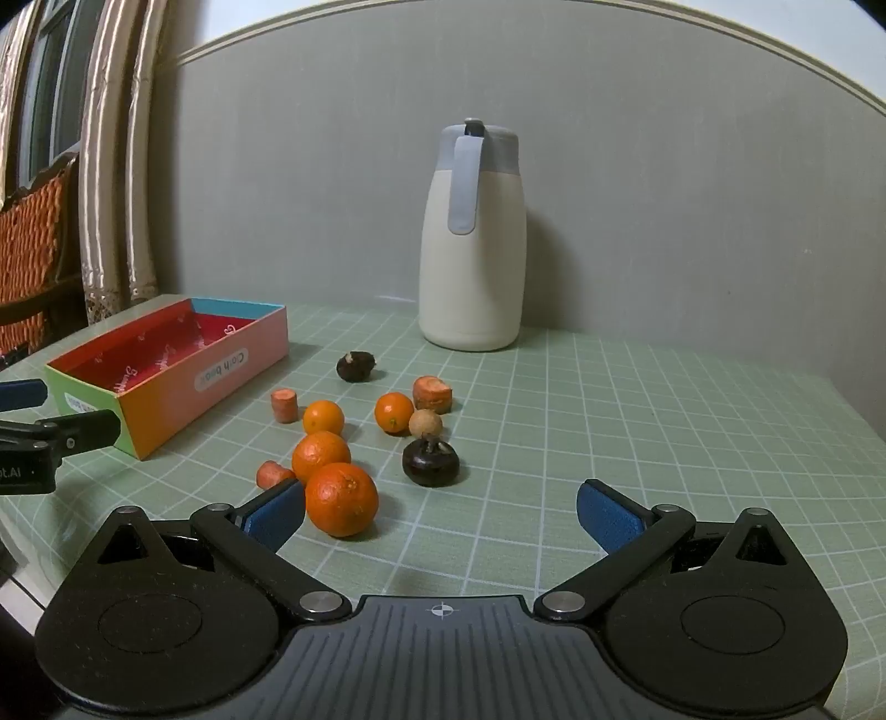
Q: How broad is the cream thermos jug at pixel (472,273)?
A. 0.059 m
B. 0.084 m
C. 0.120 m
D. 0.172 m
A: C. 0.120 m
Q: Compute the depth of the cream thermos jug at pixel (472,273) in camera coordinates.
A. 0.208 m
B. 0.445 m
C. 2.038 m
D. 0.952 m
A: B. 0.445 m
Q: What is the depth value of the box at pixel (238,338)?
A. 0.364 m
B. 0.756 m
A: A. 0.364 m
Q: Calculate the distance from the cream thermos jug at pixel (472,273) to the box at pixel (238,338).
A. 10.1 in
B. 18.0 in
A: A. 10.1 in
